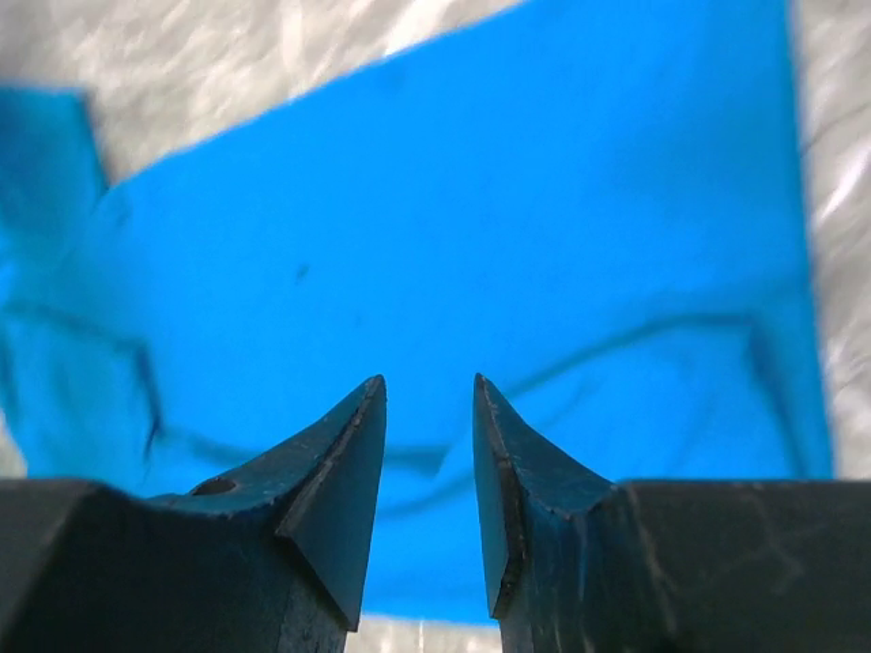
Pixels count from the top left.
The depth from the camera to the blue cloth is 24 centimetres.
